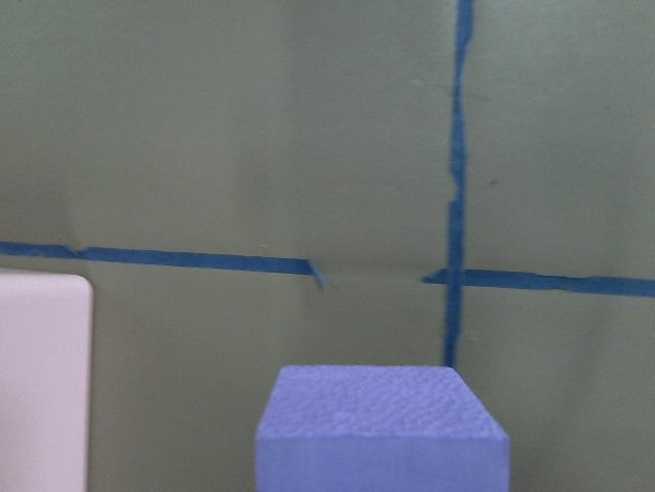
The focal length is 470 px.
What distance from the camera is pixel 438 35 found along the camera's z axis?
0.289 metres

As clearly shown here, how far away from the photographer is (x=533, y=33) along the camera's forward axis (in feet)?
0.909

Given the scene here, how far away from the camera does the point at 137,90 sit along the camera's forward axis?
13.20 inches

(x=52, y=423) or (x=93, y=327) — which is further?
(x=93, y=327)

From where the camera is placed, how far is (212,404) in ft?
1.051

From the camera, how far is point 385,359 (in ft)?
0.967

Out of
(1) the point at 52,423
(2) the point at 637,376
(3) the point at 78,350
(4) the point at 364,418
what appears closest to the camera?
(4) the point at 364,418

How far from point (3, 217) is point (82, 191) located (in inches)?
2.84

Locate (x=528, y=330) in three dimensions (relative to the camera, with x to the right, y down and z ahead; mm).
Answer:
(116, 50, 276)

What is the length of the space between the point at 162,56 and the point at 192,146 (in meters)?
0.068

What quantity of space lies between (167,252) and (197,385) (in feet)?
0.307

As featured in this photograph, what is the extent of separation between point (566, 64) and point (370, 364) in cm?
21.2

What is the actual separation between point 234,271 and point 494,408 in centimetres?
18.3

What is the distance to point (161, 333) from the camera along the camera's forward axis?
1.079ft

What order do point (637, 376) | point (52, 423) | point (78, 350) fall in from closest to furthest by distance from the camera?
1. point (637, 376)
2. point (52, 423)
3. point (78, 350)

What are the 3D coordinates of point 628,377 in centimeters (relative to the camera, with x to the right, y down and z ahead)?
(16.8, 7.5, 26.4)

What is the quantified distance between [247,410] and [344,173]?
0.554 feet

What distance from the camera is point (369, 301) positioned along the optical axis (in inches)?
11.70

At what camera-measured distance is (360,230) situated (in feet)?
0.980

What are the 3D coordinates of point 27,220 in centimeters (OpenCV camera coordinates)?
(-22.6, -1.8, 35.5)

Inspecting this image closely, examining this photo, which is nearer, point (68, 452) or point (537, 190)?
point (537, 190)

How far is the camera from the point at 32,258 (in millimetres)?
352
